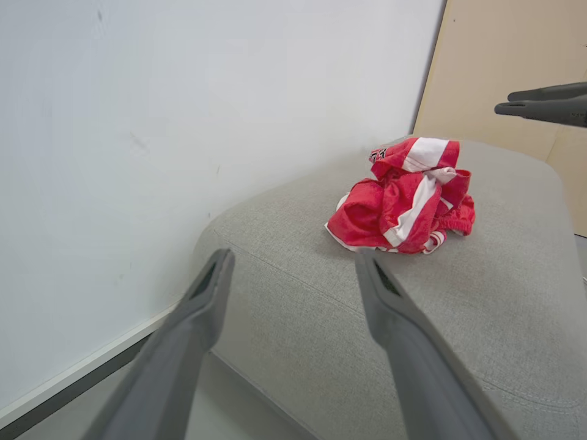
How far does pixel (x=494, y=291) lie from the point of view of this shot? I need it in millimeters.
Pixel (x=494, y=291) sits about 338 millimeters away.
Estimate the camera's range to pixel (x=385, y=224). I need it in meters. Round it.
Roughly 0.35 meters.
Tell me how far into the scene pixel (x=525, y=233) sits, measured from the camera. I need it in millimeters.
Looks like 451 millimeters.
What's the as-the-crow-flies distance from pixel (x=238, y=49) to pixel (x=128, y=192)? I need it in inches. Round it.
The distance is about 13 inches.
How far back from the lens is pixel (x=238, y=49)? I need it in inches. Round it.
That's 22 inches.
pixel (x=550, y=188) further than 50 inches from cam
nope
